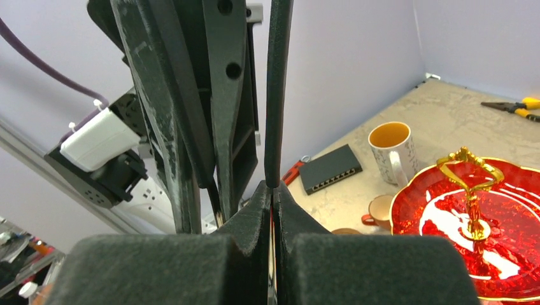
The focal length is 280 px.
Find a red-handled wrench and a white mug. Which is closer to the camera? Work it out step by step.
Red-handled wrench: pixel (289, 176), depth ≈ 81.7 cm
White mug: pixel (390, 138), depth ≈ 62.0 cm
Depths: 62.0 < 81.7
Answer: white mug
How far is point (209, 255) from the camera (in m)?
0.033
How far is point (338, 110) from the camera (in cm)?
84.1
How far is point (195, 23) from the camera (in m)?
0.141
